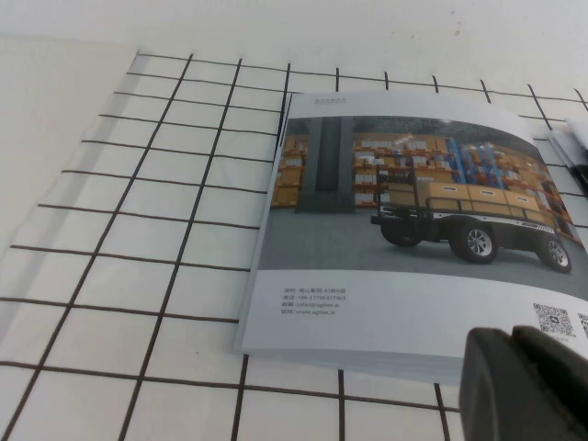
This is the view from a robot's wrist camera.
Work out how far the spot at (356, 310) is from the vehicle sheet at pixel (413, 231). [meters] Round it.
0.07 m
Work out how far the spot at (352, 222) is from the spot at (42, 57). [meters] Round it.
0.35 m
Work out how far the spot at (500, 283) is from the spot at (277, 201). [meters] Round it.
0.15 m
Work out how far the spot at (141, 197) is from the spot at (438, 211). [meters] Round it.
0.19 m
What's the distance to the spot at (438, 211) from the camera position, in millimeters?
346 mm
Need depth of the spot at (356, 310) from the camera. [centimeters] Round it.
29 cm
